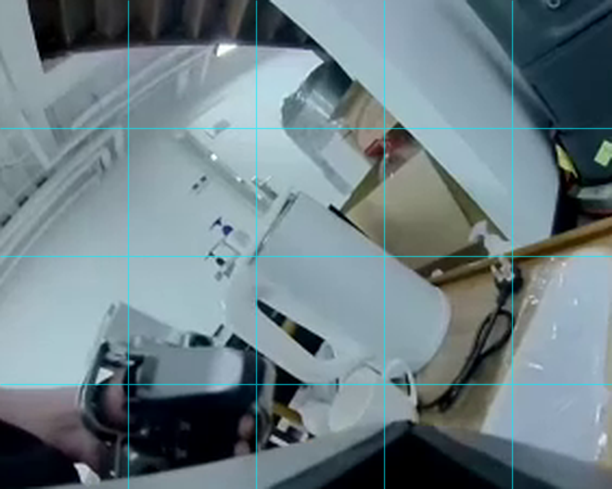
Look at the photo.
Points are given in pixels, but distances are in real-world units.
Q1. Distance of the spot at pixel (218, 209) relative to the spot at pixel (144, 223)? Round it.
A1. Around 0.7 m

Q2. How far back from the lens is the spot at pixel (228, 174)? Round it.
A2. Around 3.6 m

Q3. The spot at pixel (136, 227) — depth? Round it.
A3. Around 3.3 m

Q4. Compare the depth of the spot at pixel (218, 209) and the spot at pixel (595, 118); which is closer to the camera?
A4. The spot at pixel (595, 118)

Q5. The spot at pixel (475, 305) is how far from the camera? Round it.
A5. Around 0.4 m

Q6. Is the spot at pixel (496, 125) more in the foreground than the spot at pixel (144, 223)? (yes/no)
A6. Yes

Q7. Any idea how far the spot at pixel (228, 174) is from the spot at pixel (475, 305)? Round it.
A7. Around 3.5 m

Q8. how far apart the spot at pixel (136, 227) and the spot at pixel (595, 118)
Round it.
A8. Around 3.6 m

